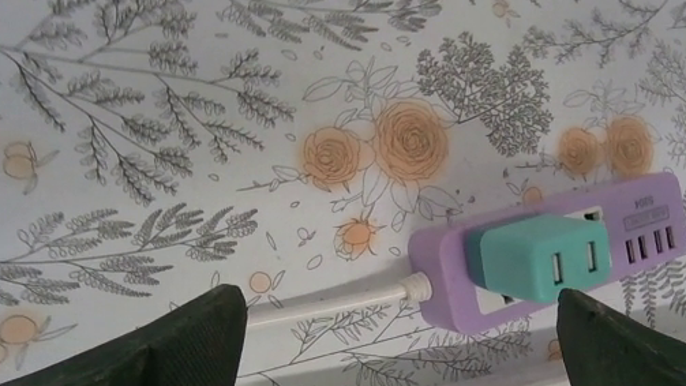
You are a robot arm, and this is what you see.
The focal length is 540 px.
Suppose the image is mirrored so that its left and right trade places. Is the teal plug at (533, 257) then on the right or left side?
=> left
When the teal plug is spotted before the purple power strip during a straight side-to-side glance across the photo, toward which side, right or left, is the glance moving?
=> right
